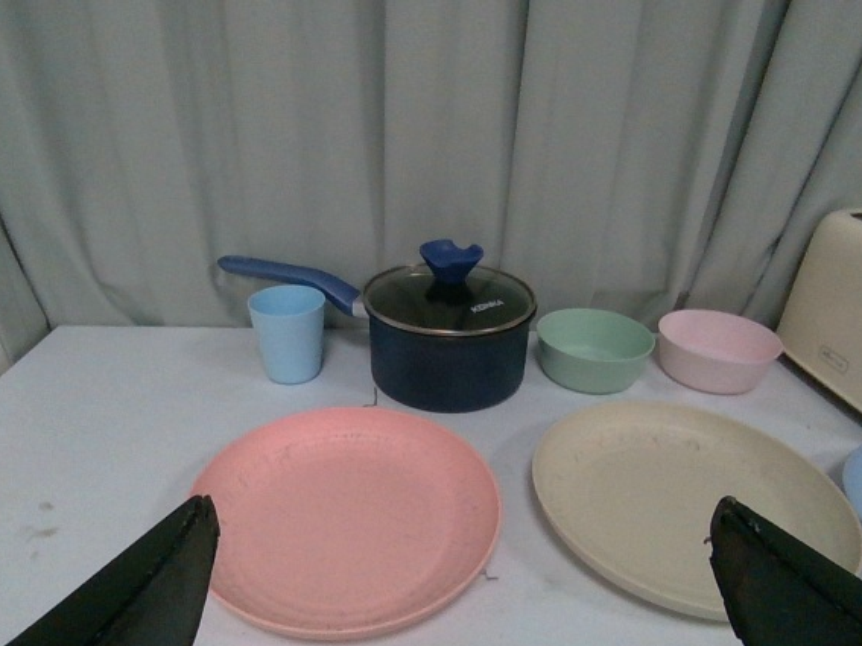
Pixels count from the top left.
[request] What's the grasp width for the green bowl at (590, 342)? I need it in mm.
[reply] ~112 mm.
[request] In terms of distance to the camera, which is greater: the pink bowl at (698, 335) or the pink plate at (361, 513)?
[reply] The pink bowl.
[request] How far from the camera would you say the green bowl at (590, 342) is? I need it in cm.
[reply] ~67.6 cm.
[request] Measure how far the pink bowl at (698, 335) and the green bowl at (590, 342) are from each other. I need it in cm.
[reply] ~12.3 cm.
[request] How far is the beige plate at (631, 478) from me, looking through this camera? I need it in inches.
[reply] ~19.3 in.
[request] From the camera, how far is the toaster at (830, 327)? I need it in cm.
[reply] ~59.8 cm.
